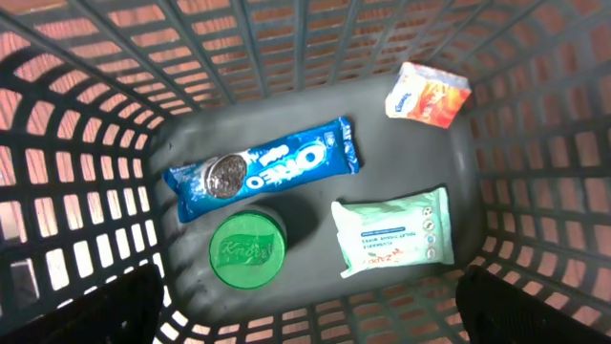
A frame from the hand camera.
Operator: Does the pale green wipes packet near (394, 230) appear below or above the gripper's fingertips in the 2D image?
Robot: above
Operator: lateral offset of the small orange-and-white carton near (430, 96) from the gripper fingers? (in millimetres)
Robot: 129 millimetres right
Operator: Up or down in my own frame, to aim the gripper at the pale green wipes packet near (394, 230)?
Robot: down
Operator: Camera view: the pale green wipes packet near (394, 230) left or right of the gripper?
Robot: right
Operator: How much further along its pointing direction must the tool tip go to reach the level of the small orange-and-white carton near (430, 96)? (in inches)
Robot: 10.2 inches
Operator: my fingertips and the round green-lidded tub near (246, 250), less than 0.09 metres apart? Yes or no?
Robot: no
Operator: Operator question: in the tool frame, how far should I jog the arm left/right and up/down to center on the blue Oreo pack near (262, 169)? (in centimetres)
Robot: 4.7 centimetres left / 6.7 centimetres down
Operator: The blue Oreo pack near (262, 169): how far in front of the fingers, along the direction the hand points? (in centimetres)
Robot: 22.1 centimetres
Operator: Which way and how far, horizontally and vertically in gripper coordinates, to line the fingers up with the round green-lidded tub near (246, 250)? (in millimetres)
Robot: 51 millimetres left / 104 millimetres down
